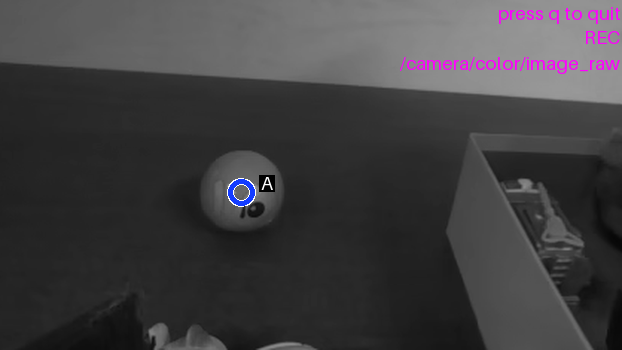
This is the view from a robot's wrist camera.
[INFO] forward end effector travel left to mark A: 21.1 cm
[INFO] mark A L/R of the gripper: Left
